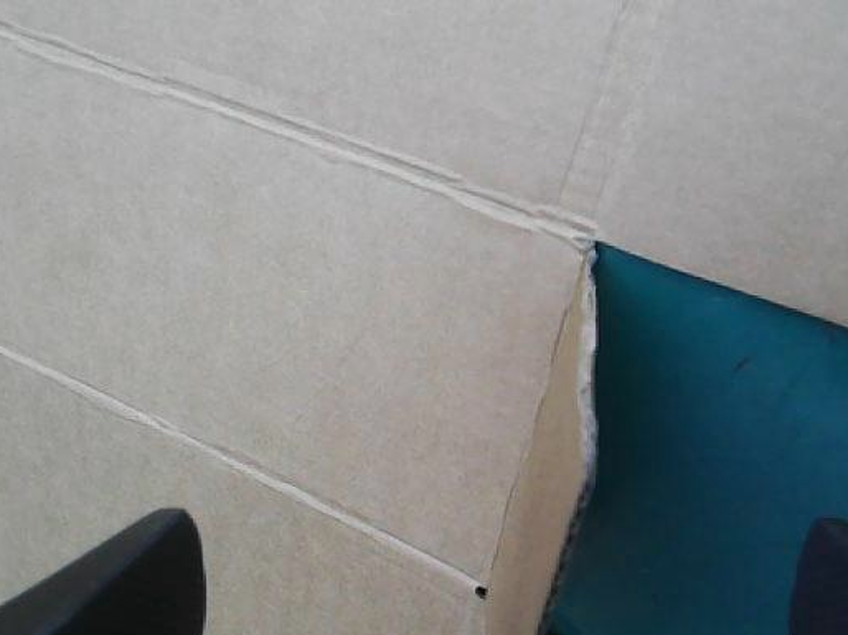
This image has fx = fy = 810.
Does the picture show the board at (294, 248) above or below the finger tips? The board at (294, 248) appears above the finger tips in the picture.
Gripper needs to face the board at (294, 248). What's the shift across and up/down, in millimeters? Move the gripper 54 mm left and 24 mm up.
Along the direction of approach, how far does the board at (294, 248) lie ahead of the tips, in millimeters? That'd be 109 mm.
